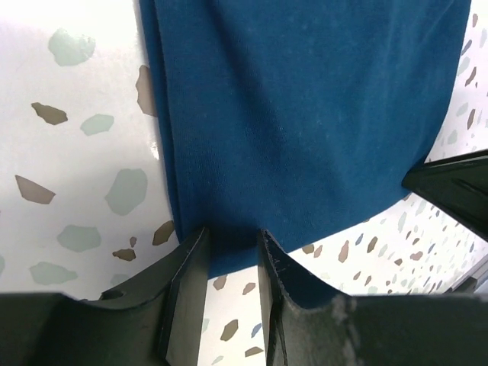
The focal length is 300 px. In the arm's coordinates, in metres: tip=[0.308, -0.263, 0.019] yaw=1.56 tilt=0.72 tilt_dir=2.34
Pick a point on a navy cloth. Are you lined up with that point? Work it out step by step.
Navy cloth: at (300, 107)
Where the gripper would land if lowered straight down: (225, 228)
Gap right in the image ≈ 0.044 m
Gap up in the image ≈ 0.059 m
Image right, in the arm's axes = (cos(yaw), sin(yaw)) = (cos(1.56), sin(1.56)) = (0.011, 1.000)
Image up, in the arm's axes = (-sin(yaw), cos(yaw)) = (-1.000, 0.011)
Move = gap right · image right + gap up · image up = 0.044 · (0.011, 1.000) + 0.059 · (-1.000, 0.011) = (-0.059, 0.045) m
New position = tip + move = (0.308, -0.263) + (-0.059, 0.045) = (0.249, -0.218) m
Length of the move = √((-0.059)² + 0.045²) = 0.074 m
Lined up (within 0.02 m)? 0.074 ≥ 0.02, so no
